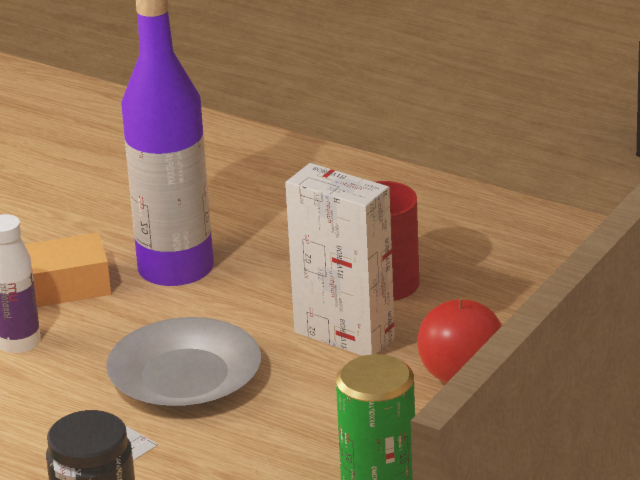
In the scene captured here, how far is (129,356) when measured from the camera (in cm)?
235.9

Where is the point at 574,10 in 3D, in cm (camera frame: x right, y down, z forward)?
(50.3, -45.3, 499.6)

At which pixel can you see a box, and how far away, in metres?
(340,259), 2.319 metres

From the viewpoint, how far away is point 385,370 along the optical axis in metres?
2.130

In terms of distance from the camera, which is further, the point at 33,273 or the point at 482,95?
the point at 482,95

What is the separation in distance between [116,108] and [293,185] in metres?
0.531

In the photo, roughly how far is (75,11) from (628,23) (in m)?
1.106

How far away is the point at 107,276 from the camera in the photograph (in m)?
2.460

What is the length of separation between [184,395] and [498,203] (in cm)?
44.5

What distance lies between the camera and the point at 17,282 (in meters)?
2.354

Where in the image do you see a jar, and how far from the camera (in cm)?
(89, 448), 207.0 cm

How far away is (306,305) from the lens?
2.374m

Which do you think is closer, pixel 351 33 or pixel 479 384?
pixel 479 384

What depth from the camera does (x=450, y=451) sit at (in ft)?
5.063

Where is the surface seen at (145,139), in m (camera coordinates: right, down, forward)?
(-0.165, -0.095, 2.396)

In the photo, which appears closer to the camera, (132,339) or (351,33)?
(132,339)

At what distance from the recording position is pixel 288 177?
2.648 m

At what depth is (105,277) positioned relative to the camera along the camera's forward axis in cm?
246.0

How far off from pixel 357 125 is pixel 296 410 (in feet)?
7.808
